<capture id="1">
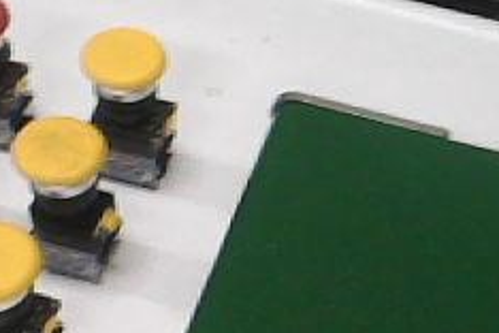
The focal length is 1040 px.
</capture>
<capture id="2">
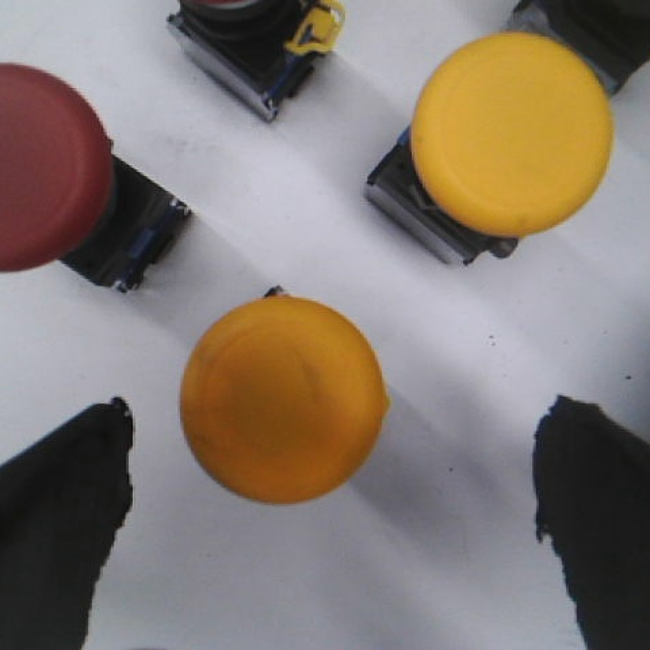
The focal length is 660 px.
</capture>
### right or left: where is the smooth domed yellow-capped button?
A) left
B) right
B) right

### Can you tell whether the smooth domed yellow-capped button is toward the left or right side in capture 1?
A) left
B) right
A) left

